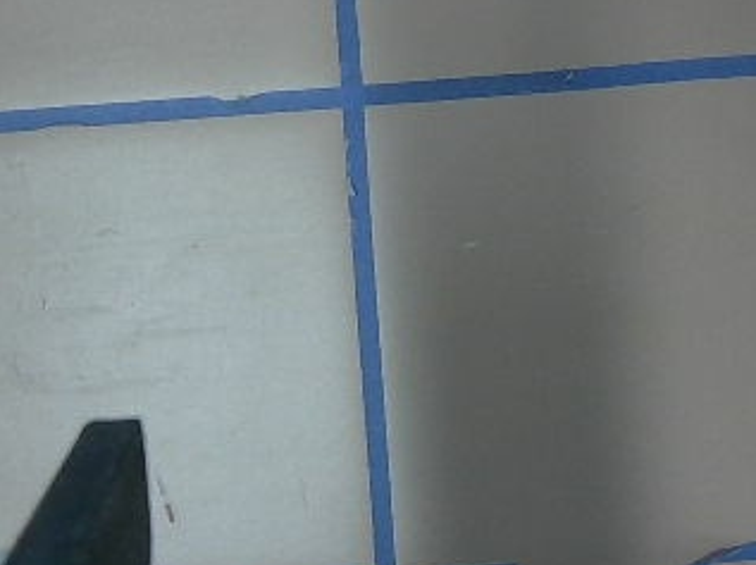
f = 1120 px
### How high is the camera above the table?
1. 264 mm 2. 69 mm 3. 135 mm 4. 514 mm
4.

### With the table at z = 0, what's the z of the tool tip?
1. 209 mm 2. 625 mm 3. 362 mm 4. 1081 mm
3.

